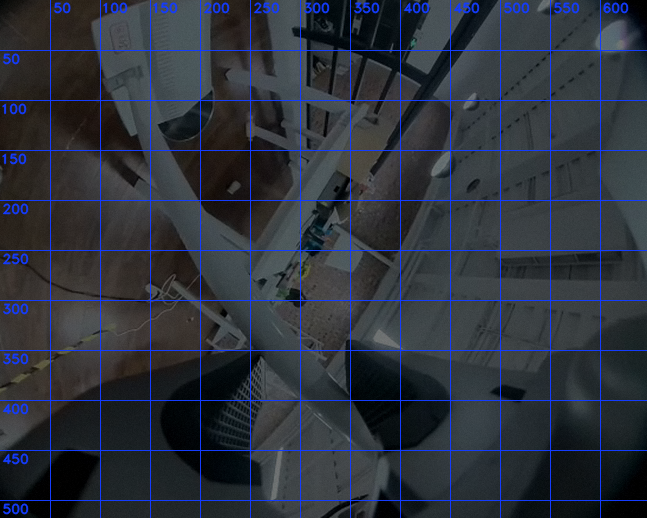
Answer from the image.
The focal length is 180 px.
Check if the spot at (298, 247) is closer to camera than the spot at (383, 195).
yep

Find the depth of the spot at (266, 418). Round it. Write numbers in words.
three hundred thirty-nine centimetres

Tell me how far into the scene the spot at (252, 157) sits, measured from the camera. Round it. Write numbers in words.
one hundred twenty-six centimetres

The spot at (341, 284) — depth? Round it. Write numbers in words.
three hundred fifty-eight centimetres

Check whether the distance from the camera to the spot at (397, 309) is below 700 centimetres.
yep

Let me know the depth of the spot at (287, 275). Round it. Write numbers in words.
one hundred forty-two centimetres

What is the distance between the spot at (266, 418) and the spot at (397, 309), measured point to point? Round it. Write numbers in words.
four hundred eight centimetres

